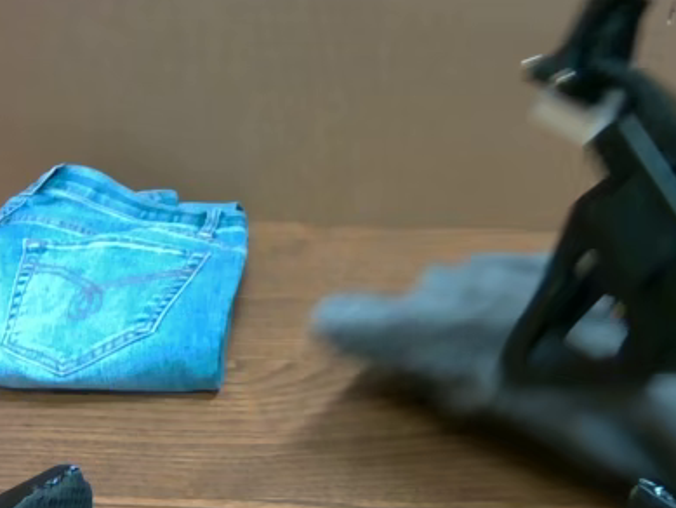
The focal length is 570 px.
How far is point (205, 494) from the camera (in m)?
0.302
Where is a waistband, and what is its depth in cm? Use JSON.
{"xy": [75, 181], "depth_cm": 52.6}
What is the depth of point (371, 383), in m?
0.387
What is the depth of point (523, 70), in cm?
53.6
